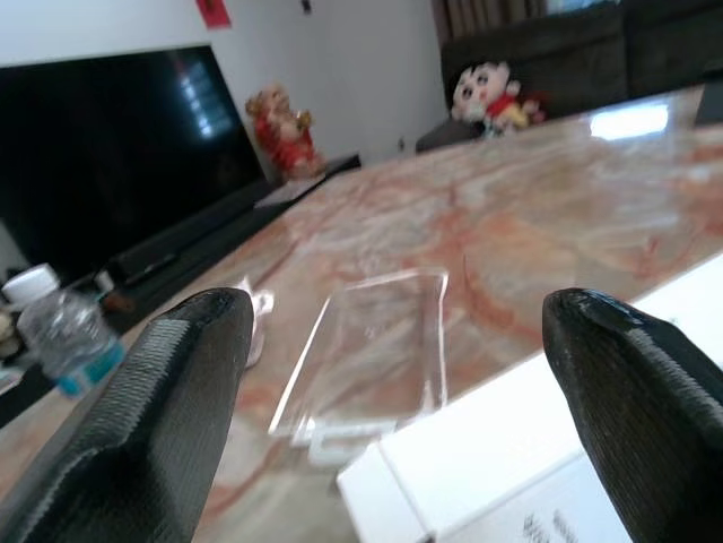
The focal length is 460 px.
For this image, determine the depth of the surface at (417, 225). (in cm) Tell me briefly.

The surface at (417, 225) appears at a camera distance of 55.5 cm.

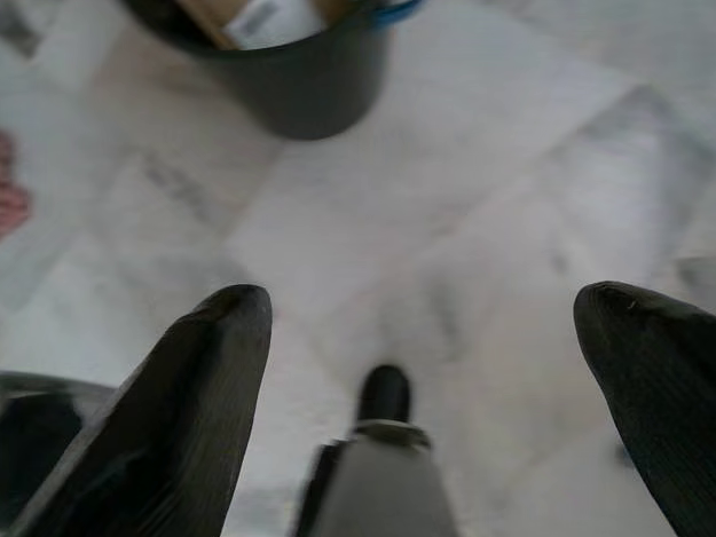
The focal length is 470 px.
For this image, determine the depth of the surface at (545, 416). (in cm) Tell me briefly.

The surface at (545, 416) appears at a camera distance of 60.7 cm.

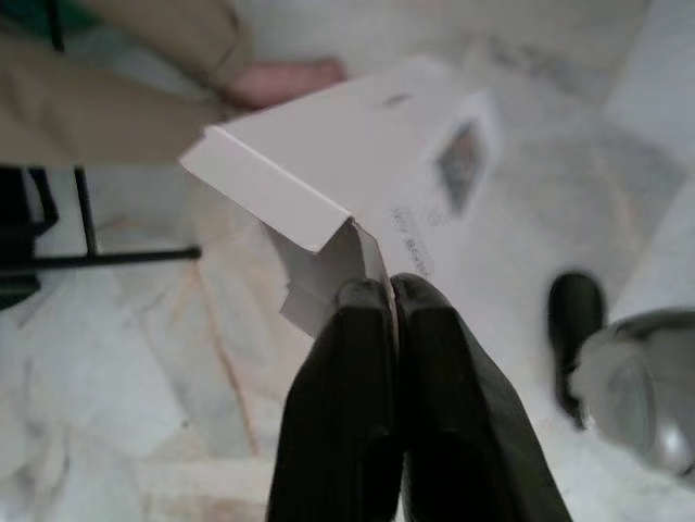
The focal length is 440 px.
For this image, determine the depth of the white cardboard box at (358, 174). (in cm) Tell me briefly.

The white cardboard box at (358, 174) appears at a camera distance of 13.1 cm.

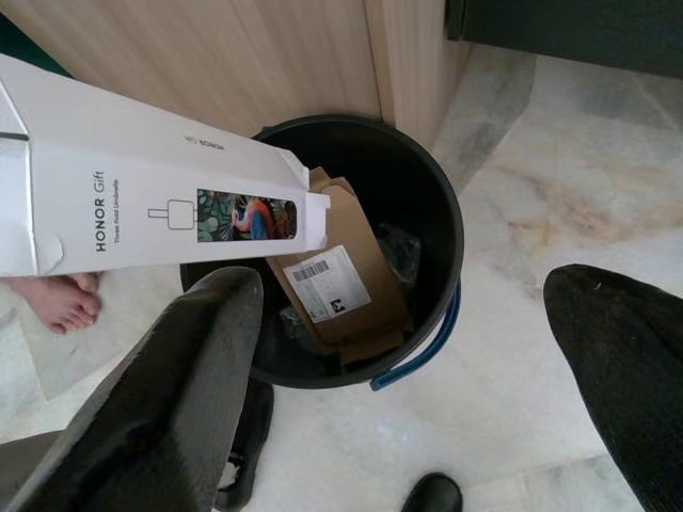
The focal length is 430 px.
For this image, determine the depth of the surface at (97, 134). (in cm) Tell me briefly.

The surface at (97, 134) appears at a camera distance of 21.6 cm.

